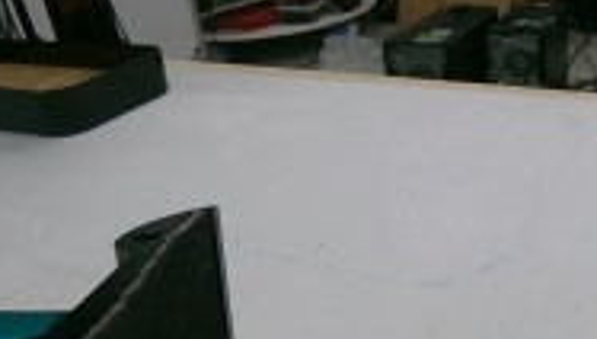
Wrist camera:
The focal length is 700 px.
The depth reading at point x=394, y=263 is 27cm.
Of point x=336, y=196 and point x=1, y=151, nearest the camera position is point x=336, y=196.
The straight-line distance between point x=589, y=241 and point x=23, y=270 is 23cm.
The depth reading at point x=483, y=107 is 40cm.
